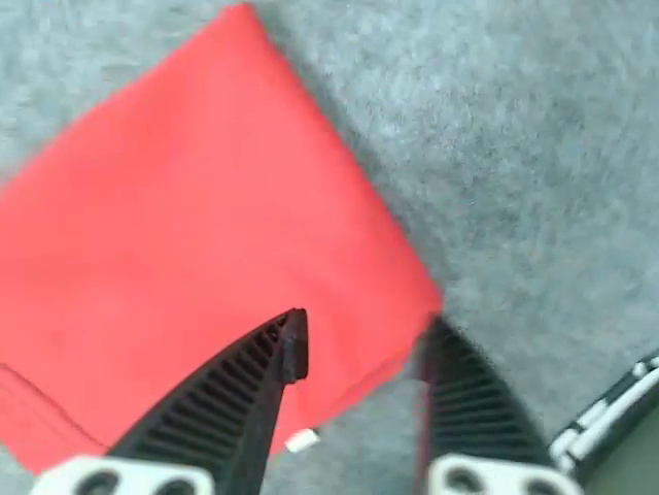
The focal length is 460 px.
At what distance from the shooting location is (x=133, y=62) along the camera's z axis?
177 millimetres

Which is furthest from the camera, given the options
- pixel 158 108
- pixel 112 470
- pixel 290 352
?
pixel 158 108

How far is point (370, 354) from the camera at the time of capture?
0.201 m

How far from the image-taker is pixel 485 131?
19.4cm

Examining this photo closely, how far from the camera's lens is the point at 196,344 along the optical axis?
0.201 metres

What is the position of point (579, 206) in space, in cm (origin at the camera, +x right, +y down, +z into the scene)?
(10.5, -1.8, 20.4)

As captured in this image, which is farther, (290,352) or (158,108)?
(158,108)

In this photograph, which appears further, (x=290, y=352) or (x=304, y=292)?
(x=304, y=292)

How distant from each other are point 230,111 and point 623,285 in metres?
0.190

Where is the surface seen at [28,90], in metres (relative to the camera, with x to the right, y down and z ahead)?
(-0.118, -0.060, 0.176)

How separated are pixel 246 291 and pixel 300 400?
0.185 ft

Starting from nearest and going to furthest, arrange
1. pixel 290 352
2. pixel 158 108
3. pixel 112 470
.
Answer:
1. pixel 112 470
2. pixel 290 352
3. pixel 158 108

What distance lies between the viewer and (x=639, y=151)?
202 millimetres

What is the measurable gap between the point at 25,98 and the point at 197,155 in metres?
0.067

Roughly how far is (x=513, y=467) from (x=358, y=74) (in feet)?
0.502

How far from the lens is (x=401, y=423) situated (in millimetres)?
219

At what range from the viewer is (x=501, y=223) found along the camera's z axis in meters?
0.202

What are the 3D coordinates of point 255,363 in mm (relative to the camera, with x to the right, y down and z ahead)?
(-20, 27, 109)

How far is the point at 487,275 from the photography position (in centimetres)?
20.6

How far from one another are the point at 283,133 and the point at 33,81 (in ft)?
0.314

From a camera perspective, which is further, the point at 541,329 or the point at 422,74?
the point at 541,329

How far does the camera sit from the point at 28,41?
0.173 metres

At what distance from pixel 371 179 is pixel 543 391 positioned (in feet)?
0.430
